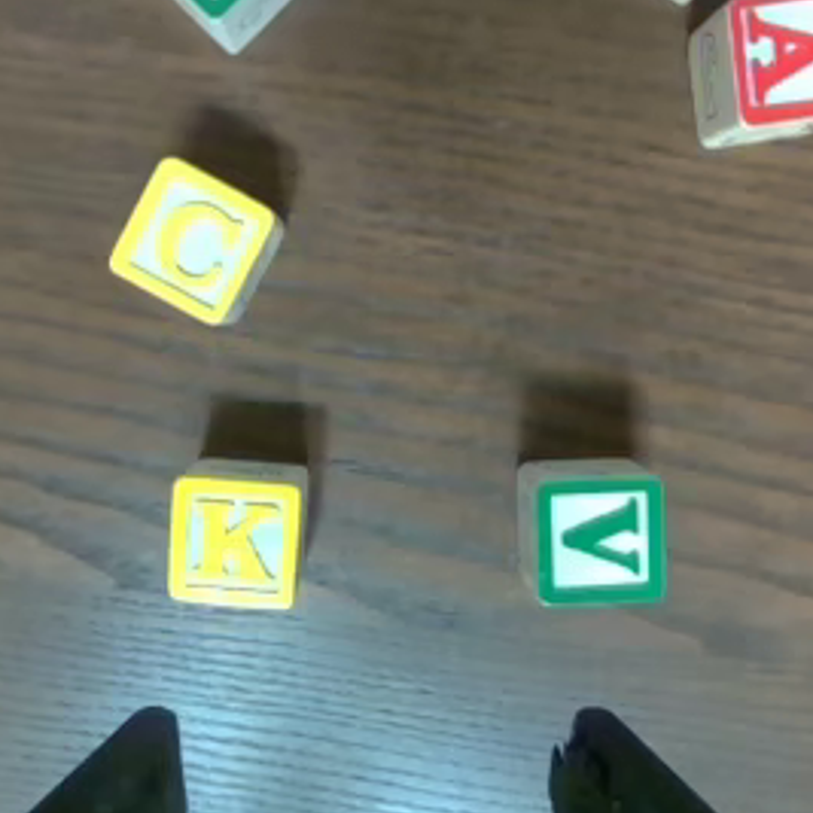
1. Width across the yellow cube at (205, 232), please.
0.033m
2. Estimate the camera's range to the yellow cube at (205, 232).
0.227m
